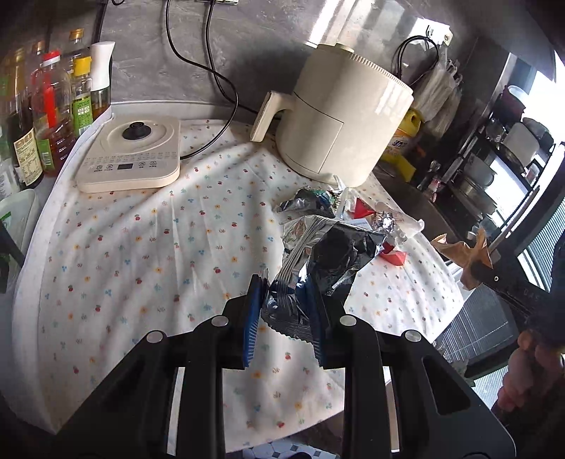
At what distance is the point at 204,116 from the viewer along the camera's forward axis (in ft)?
1.417

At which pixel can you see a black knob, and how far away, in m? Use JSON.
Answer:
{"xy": [137, 131], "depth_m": 0.291}

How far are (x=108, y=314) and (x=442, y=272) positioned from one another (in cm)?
54.7

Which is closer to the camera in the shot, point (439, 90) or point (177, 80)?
point (177, 80)

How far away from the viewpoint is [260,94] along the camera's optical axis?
45.3cm

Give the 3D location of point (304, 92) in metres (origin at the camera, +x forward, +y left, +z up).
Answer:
(0.333, -0.039, 0.245)

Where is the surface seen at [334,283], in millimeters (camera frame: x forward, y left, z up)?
(129, -32, -34)

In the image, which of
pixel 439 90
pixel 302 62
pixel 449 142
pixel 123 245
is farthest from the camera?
pixel 449 142

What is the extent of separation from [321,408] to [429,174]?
75.4 centimetres

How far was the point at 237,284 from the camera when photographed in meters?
0.224

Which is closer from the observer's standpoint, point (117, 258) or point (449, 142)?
point (117, 258)

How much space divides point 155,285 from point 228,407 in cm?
13.7

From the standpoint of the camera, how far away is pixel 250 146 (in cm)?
41.8

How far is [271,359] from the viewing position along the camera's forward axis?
0.179 metres

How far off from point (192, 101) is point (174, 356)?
0.515 metres

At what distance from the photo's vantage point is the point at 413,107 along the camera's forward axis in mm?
529

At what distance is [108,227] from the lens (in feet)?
0.663

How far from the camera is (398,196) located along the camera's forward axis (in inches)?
26.60
